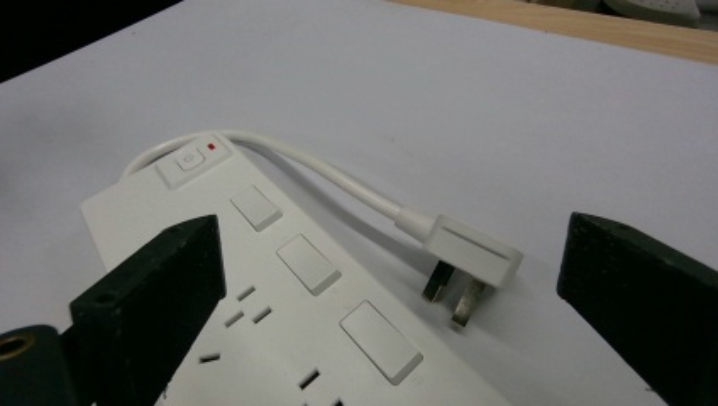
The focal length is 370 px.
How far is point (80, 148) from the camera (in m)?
0.270
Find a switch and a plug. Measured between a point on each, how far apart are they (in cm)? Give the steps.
Switch: pixel (378, 337), depth ≈ 12.8 cm
Plug: pixel (468, 251), depth ≈ 13.7 cm
Offset across the image ≈ 4.4 cm
Depth offset = 13.7 - 12.8 = 0.9 cm
Distance = sqrt(offset across the image^2 + depth offset^2) = sqrt(4.4^2 + 0.9^2) = 4.5 cm
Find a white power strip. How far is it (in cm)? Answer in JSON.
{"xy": [310, 340], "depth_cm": 13.0}
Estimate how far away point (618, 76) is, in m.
0.248
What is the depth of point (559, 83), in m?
0.251
